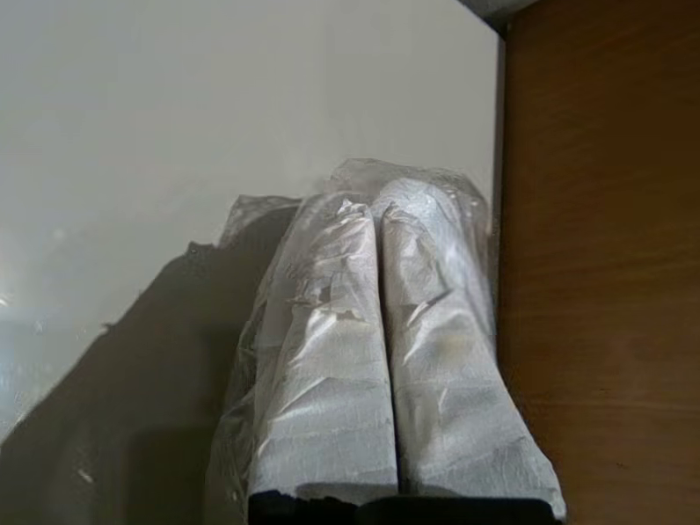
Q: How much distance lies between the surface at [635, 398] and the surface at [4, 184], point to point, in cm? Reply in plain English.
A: Close to 23.7 cm.
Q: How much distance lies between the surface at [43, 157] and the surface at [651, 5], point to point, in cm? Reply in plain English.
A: Close to 28.5 cm.
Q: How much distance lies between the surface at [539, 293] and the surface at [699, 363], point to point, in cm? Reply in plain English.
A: Close to 7.8 cm.
